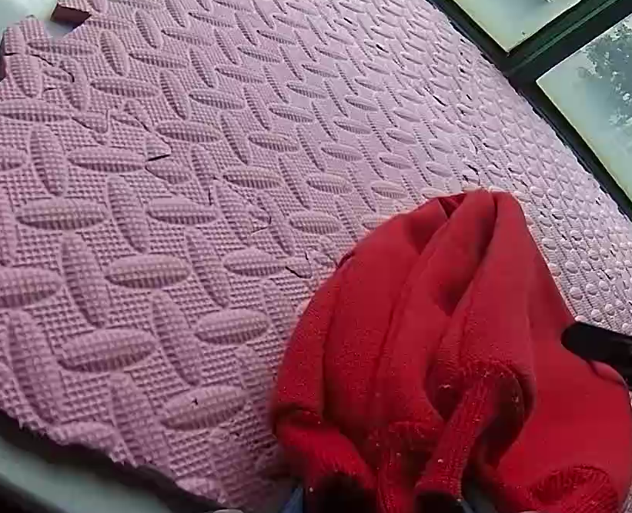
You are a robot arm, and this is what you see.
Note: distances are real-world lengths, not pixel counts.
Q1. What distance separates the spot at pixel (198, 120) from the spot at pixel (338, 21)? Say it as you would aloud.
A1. Twenty-five centimetres

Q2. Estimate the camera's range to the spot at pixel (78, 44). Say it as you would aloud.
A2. Twenty-five centimetres

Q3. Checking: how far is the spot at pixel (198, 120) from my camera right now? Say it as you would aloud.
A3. Twenty-seven centimetres

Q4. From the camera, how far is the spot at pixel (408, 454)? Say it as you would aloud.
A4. Fourteen centimetres

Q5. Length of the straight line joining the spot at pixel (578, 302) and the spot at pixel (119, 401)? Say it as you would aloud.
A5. Forty-four centimetres

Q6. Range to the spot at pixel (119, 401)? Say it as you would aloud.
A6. Seventeen centimetres

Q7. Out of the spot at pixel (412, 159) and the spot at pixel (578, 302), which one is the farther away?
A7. The spot at pixel (578, 302)

